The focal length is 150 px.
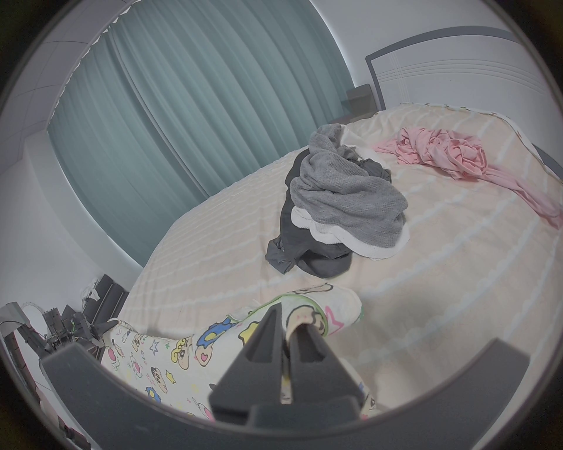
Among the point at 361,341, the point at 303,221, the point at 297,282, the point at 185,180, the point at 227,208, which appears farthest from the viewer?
the point at 185,180

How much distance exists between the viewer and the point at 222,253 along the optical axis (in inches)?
16.87

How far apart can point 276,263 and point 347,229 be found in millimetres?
145

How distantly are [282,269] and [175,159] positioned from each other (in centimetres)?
143.7

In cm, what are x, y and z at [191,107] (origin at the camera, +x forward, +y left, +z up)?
(92.1, 73.4, 94.9)

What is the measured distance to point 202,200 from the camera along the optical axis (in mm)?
1382

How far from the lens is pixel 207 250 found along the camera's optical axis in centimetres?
48.5

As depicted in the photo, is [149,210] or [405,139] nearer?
[405,139]

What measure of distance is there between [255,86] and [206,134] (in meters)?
0.56

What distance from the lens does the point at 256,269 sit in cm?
31.4

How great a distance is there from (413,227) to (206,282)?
0.47 metres

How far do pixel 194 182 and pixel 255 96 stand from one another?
0.92m

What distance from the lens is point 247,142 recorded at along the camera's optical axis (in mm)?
1171

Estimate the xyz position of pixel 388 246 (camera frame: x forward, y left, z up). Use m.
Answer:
(0.188, -0.151, -0.030)

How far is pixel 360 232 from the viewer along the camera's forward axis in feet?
0.71

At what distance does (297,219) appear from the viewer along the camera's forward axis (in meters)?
0.35

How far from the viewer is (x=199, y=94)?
878 mm

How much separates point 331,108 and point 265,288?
1.56 metres

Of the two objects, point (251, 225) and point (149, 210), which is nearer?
point (251, 225)

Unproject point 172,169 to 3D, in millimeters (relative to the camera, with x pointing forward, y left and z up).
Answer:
(1160, 1000, 511)

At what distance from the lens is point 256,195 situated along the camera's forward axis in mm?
652

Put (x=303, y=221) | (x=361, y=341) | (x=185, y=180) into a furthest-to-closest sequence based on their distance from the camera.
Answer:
(x=185, y=180) > (x=303, y=221) > (x=361, y=341)

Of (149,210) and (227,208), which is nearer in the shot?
(227,208)
